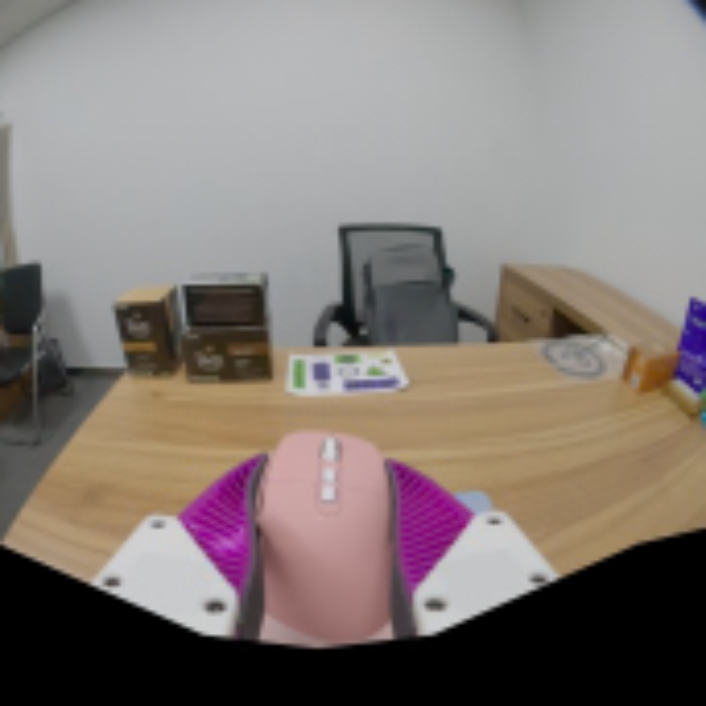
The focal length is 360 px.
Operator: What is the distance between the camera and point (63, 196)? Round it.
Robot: Around 1.4 m.
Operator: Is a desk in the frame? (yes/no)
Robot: Yes.
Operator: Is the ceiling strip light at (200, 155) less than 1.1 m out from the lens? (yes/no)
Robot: I don't see the ceiling strip light anywhere in the frame.
